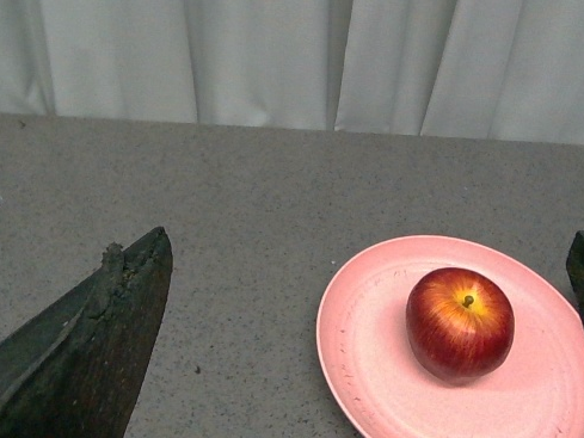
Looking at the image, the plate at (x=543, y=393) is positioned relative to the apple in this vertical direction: down.
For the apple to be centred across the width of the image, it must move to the left.
